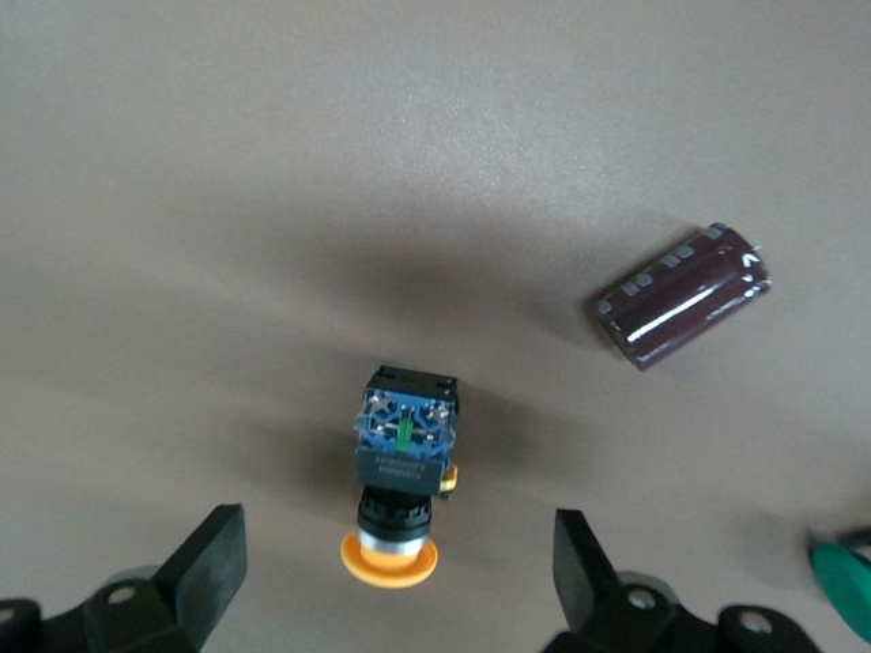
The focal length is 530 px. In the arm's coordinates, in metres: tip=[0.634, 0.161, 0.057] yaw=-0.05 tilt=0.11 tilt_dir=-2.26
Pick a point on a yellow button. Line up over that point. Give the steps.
Yellow button: pixel (399, 493)
Going straight down, the gripper lands at: (413, 475)
Offset right in the image ≈ -0.006 m
Offset up in the image ≈ -0.009 m
Image right, in the arm's axes = (cos(yaw), sin(yaw)) = (cos(-0.05), sin(-0.05)) = (0.999, -0.050)
Image up, in the arm's axes = (-sin(yaw), cos(yaw)) = (0.050, 0.999)
Move = offset right × image right + offset up × image up = -0.006 × (0.999, -0.050) + (-0.009) × (0.050, 0.999) = (-0.006, -0.009) m
Goal = tip + move = (0.634, 0.161) + (-0.006, -0.009) = (0.628, 0.152) m
Distance to move = √((-0.006)² + (-0.009)²) = 0.011 m
Already lined up (within 0.02 m)? 0.011 < 0.02, so yes
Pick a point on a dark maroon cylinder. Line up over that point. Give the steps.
Dark maroon cylinder: pixel (683, 297)
Going straight down, the gripper lands at: (413, 475)
Offset right in the image ≈ 0.092 m
Offset up in the image ≈ 0.065 m
Image right, in the arm's axes = (cos(yaw), sin(yaw)) = (cos(-0.05), sin(-0.05)) = (0.999, -0.050)
Image up, in the arm's axes = (-sin(yaw), cos(yaw)) = (0.050, 0.999)
Move = offset right × image right + offset up × image up = 0.092 × (0.999, -0.050) + 0.065 × (0.050, 0.999) = (0.095, 0.060) m
Goal = tip + move = (0.634, 0.161) + (0.095, 0.060) = (0.729, 0.221) m
Distance to move = √(0.095² + 0.060²) = 0.112 m
Already lined up (within 0.02 m)? 0.112 ≥ 0.02, so no
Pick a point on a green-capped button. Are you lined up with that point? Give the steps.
Green-capped button: pixel (843, 574)
Going straight down, the gripper lands at: (413, 475)
Offset right in the image ≈ 0.167 m
Offset up in the image ≈ -0.047 m
Image right, in the arm's axes = (cos(yaw), sin(yaw)) = (cos(-0.05), sin(-0.05)) = (0.999, -0.050)
Image up, in the arm's axes = (-sin(yaw), cos(yaw)) = (0.050, 0.999)
Move = offset right × image right + offset up × image up = 0.167 × (0.999, -0.050) + (-0.047) × (0.050, 0.999) = (0.164, -0.055) m
Goal = tip + move = (0.634, 0.161) + (0.164, -0.055) = (0.798, 0.106) m
Distance to move = √(0.164² + (-0.055)²) = 0.173 m
Lined up (within 0.02 m)? 0.173 ≥ 0.02, so no
